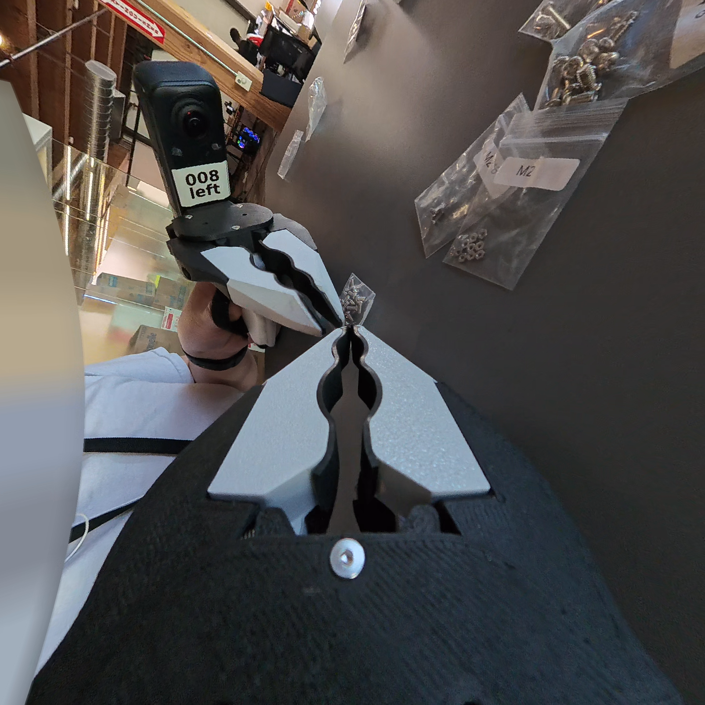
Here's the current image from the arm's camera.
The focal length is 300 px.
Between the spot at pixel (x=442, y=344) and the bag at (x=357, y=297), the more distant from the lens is the bag at (x=357, y=297).
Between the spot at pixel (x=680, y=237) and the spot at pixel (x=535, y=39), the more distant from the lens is the spot at pixel (x=535, y=39).
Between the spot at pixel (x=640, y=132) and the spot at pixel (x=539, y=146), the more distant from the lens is the spot at pixel (x=539, y=146).
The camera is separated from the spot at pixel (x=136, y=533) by 5.7 centimeters.
